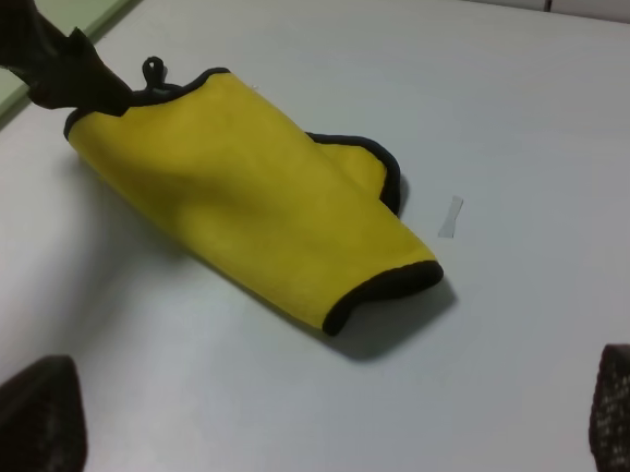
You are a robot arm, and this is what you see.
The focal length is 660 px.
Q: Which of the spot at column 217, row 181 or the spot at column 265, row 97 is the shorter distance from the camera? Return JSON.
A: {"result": "spot at column 217, row 181"}
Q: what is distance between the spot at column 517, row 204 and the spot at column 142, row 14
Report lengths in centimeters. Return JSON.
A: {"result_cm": 45}
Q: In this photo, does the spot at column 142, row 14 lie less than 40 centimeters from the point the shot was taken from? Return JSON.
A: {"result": false}
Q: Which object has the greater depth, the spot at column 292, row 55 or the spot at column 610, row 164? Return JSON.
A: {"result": "spot at column 292, row 55"}
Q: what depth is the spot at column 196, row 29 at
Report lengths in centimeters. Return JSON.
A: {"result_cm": 68}
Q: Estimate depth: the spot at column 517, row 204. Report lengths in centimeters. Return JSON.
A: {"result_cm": 48}
